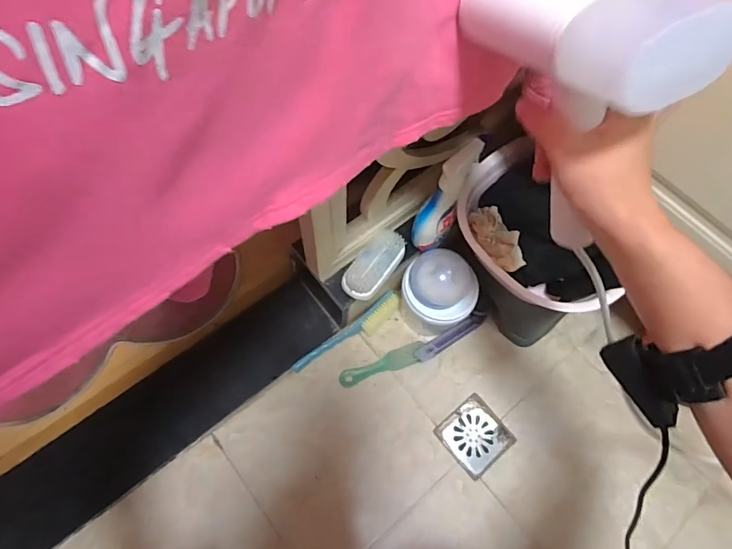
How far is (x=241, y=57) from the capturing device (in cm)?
22.7

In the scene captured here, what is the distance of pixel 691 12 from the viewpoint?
0.217 m

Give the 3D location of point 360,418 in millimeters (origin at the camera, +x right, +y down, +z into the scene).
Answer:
(-9, 250, 764)

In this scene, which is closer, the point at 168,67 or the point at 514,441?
the point at 168,67

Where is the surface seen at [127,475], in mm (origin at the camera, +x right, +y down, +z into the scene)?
(-374, 316, 689)

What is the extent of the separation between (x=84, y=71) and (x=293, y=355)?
654 mm

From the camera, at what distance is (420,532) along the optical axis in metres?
0.699

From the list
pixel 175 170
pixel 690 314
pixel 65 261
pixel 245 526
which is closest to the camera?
pixel 65 261

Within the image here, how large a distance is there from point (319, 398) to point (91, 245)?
59.1 centimetres

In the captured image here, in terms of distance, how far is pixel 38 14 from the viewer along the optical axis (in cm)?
14.8

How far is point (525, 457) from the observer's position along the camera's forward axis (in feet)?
2.466

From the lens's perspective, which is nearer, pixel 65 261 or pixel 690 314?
pixel 65 261

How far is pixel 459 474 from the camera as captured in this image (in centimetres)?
73.2

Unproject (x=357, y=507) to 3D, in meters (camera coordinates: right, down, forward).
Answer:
(-0.013, 0.378, 0.711)

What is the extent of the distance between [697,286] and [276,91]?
0.295 metres

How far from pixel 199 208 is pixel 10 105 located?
122 mm

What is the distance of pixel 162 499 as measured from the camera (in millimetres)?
672

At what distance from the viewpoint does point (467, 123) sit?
25.80 inches

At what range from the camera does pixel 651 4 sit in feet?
0.727

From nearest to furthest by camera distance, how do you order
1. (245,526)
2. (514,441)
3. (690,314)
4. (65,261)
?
1. (65,261)
2. (690,314)
3. (245,526)
4. (514,441)

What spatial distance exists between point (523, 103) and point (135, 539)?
0.760 metres

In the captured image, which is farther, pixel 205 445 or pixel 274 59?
pixel 205 445

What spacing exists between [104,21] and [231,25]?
61 millimetres
